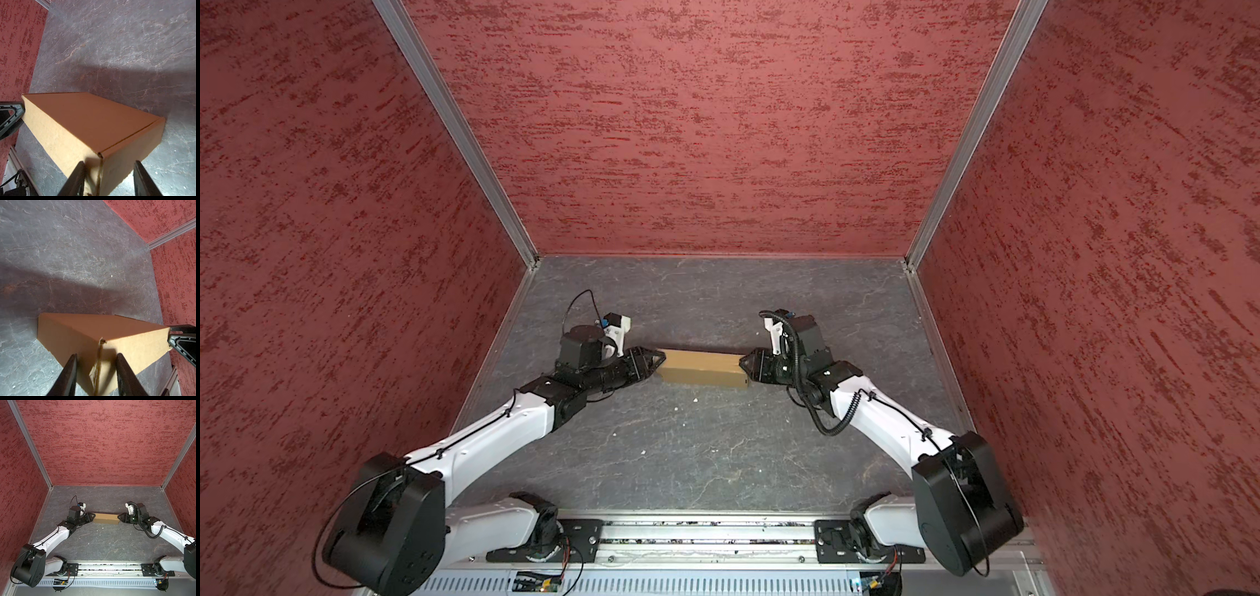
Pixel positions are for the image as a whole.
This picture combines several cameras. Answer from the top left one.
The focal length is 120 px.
> relative position of the box at pixel 87,122 wrt fingertips in gripper coords
Give it in mm.
21 mm to the left, 8 mm up and 47 mm forward
